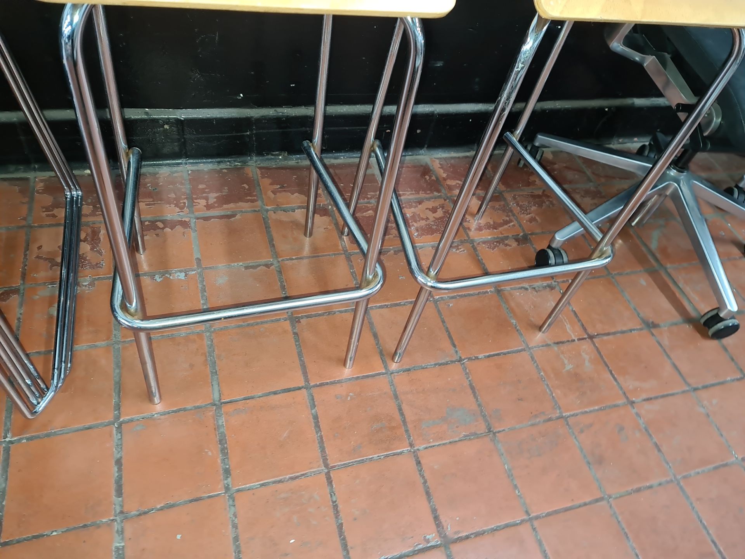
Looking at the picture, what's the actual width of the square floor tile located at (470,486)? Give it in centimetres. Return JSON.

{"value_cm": 14.4}

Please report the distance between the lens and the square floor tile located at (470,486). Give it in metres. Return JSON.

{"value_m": 1.208}

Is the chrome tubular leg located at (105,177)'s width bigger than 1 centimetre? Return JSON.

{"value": true}

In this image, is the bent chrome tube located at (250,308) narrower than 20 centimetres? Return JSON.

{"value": false}

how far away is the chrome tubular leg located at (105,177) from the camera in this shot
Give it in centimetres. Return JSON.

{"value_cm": 88.1}

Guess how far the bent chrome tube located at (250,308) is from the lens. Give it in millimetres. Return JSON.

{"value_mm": 1083}

